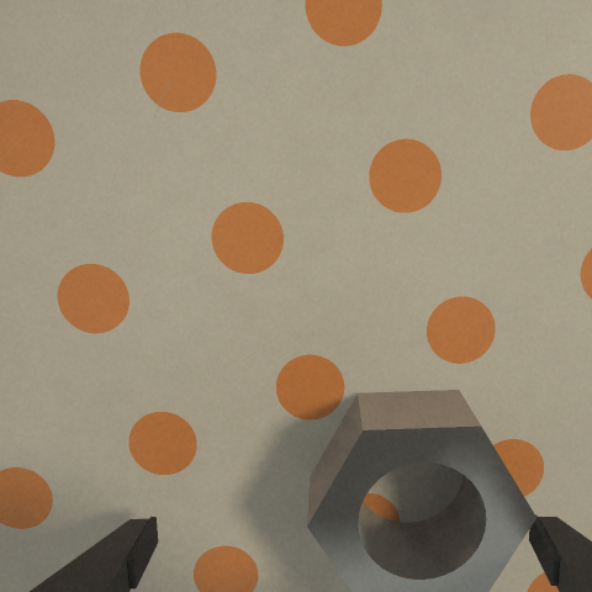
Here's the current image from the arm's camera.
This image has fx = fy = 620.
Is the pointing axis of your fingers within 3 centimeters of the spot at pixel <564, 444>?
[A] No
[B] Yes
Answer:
[A]
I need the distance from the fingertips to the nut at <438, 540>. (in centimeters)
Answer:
2.1 centimeters
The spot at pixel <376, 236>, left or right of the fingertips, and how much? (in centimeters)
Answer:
Right 0.7 centimeters
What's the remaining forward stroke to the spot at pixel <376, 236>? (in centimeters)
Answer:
1.1 centimeters
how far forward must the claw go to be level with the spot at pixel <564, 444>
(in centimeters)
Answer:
1.1 centimeters
